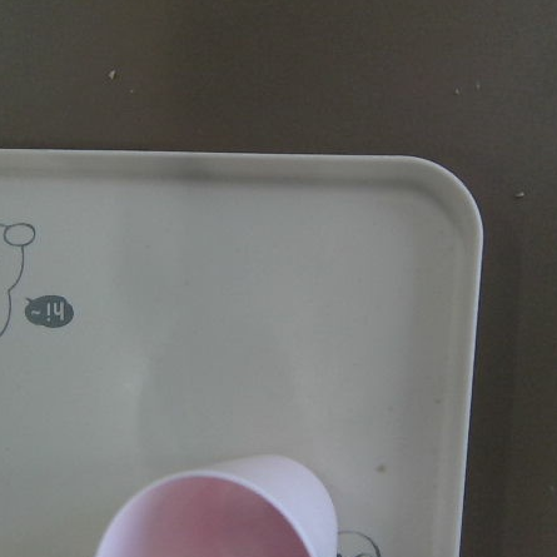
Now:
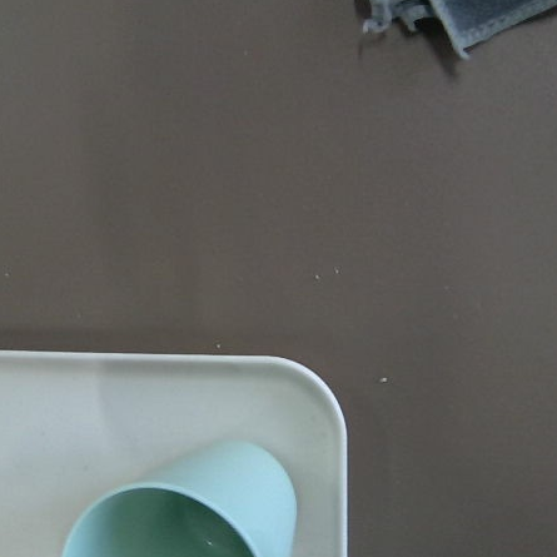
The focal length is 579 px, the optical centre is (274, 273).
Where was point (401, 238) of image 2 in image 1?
[549, 53]
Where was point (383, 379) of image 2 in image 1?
[521, 194]
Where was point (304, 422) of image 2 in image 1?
[430, 236]
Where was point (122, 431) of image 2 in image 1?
[230, 244]
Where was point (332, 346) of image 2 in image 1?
[466, 160]
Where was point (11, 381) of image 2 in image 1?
[121, 193]
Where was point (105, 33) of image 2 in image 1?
out of view
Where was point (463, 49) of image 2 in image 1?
out of view
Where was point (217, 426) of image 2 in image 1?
[334, 240]
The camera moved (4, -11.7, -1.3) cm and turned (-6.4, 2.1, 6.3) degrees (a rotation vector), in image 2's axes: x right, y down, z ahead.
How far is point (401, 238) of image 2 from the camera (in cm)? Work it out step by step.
In image 1: (549, 53)
Lens distortion: small
With the camera's turn undone = (549, 53) rotated by (6.4, -2.1, -6.3) degrees = (507, -50)
Parallax in y = -50 - 238 = -288 px
Pixels from centre = -50 - 273 = -323 px
Depth = (focal length * move down - pixels from centre * move ahead) / parallax = (579 * (-11.7) - (-323) * (-1.3)) / (-288) = (-6774.3 - 419.9) / (-288) = -7194.2 / (-288) = 25.0 cm
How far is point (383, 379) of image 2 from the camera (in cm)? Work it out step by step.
In image 1: (521, 194)
Lens distortion: small
With the camera's turn undone = (521, 194) rotated by (6.4, -2.1, -6.3) degrees = (488, 103)
Parallax in y = 103 - 379 = -276 px
Pixels from centre = 103 - 273 = -170 px
Depth = (focal length * move down - pixels from centre * move ahead) / parallax = (579 * (-11.7) - (-170) * (-1.3)) / (-276) = (-6774.3 - 221) / (-276) = -6995.3 / (-276) = 25.3 cm
